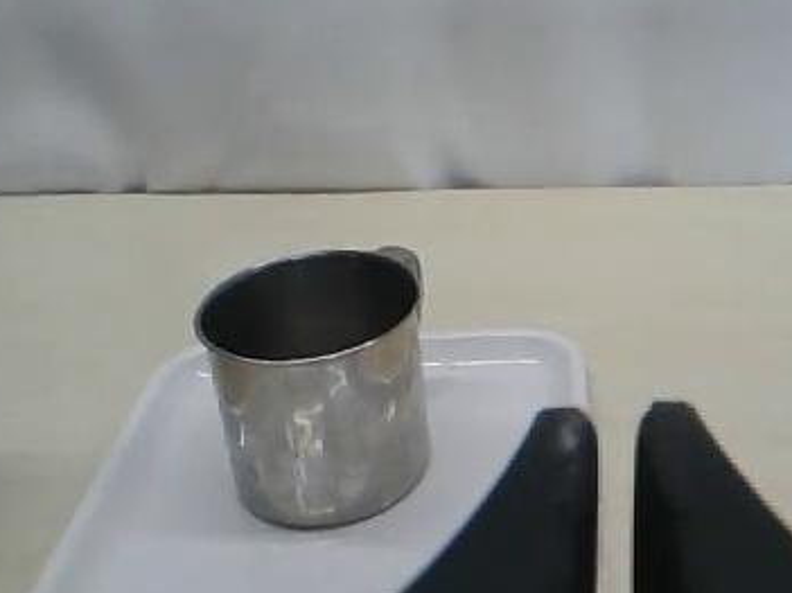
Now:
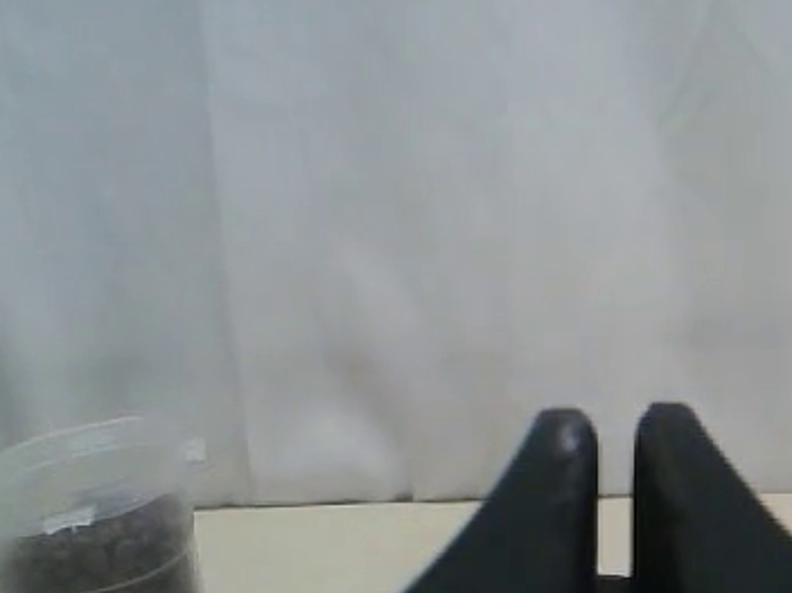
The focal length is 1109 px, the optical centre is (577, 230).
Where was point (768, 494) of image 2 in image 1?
[523, 190]
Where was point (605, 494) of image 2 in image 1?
[357, 189]
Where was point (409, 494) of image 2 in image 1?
[142, 185]
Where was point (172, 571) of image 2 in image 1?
out of view
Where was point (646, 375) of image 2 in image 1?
[402, 73]
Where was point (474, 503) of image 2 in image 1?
[216, 197]
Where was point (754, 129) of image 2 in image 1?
out of view
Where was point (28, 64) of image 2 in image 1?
out of view
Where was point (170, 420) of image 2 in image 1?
out of view
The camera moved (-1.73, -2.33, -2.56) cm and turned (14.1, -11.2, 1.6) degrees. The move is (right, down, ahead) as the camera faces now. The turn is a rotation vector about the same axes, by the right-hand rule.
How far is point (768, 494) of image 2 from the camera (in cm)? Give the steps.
Same point in image 1: (523, 190)
Lens distortion: small
Corrected for the turn = (523, 190) rotated by (-14.1, 11.2, -1.6) degrees = (746, 467)
Parallax in y = 467 - 494 = -27 px
Pixels from centre = 467 - 230 = 237 px
Depth = (focal length * move down - pixels from centre * move ahead) / parallax = (1109 * (-2.33) - 237 * (-2.56)) / (-27) = (-2583.97 - (-606.72)) / (-27) = -1977.25 / (-27) = 73.2 cm
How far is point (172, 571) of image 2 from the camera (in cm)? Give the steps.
Same point in image 1: out of view, so can't triangulate
Depth: about 44.5 cm
